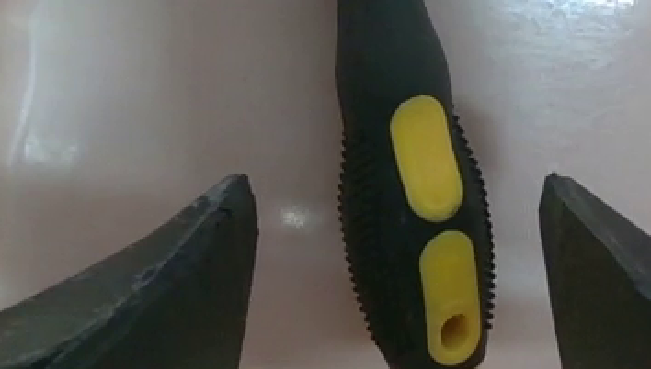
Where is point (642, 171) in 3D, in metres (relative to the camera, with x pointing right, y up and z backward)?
(0.071, 0.003, -0.170)

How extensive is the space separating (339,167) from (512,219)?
1.58 inches

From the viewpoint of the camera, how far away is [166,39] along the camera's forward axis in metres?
0.167

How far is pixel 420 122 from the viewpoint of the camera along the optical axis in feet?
0.478

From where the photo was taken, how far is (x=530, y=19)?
0.529ft

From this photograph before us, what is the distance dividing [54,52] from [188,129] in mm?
32

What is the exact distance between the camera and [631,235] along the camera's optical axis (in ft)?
0.358

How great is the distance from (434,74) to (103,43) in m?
0.070

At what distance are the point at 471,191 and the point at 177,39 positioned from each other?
6.8cm

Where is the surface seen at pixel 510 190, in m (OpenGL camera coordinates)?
(0.041, -0.001, -0.173)

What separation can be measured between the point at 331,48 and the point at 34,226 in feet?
0.250

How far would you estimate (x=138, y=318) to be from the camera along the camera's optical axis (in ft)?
0.299

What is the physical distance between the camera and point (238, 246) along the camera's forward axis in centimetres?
13.7

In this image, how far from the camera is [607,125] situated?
168 millimetres

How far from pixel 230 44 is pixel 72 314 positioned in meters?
0.087

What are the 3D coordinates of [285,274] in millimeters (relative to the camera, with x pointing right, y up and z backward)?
(-8, -20, -182)

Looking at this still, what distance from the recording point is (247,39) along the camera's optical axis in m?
0.166

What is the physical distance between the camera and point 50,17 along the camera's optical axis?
16.7cm
